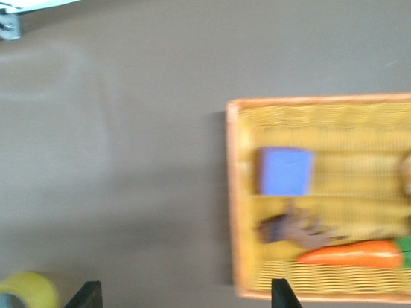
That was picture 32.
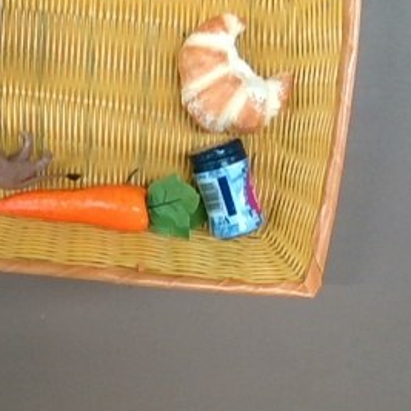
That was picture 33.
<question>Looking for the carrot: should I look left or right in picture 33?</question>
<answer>left</answer>
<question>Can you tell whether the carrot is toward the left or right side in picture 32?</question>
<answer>right</answer>
